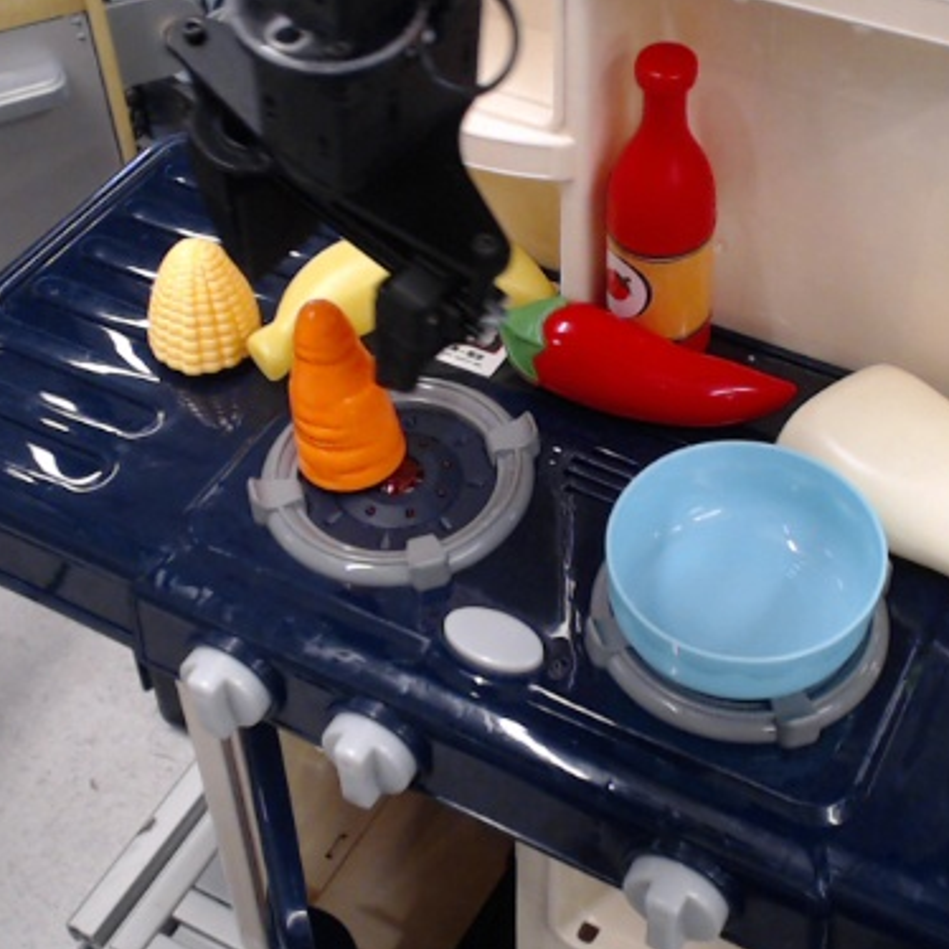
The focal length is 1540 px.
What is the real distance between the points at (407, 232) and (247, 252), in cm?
7.5
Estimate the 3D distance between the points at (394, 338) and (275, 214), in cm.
5.7
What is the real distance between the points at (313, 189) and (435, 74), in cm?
3.7
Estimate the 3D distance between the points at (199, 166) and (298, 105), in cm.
5.6
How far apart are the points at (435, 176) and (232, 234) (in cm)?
7.0
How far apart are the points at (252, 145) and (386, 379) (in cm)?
6.6
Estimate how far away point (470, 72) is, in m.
0.353
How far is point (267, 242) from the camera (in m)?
0.404
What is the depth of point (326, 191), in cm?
34.6
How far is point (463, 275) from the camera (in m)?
0.357
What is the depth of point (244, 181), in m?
0.374
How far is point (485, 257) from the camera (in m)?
0.338
